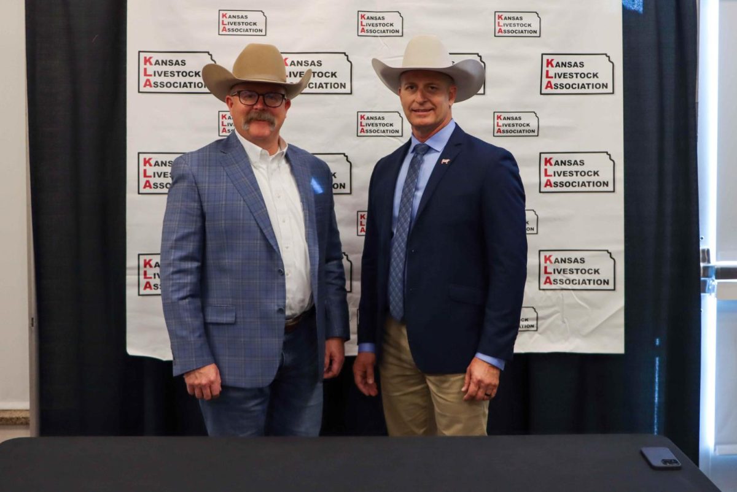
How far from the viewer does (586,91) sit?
2.47m

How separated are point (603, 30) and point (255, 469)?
2119 millimetres

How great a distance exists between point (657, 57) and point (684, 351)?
1161 mm

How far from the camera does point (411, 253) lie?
189 centimetres

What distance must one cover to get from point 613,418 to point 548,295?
1.90 ft

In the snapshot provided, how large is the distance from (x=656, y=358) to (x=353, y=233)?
131cm

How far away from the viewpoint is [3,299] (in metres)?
2.54

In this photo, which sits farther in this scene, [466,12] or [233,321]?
[466,12]

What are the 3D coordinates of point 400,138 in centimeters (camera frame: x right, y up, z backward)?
(12, 42, -247)

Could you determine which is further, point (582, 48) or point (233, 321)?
point (582, 48)

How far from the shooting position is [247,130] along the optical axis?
187 centimetres

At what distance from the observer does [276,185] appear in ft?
6.18

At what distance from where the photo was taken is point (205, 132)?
8.00 feet

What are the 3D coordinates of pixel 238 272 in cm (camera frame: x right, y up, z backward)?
(-37, -7, -181)

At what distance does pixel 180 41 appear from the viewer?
242 centimetres

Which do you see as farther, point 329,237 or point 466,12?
point 466,12

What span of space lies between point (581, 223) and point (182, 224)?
5.00ft

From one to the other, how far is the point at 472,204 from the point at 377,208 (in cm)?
33

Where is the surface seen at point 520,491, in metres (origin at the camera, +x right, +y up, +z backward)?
(0.25, -0.41, -1.05)

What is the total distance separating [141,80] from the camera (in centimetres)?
242

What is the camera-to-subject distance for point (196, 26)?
2.42 meters
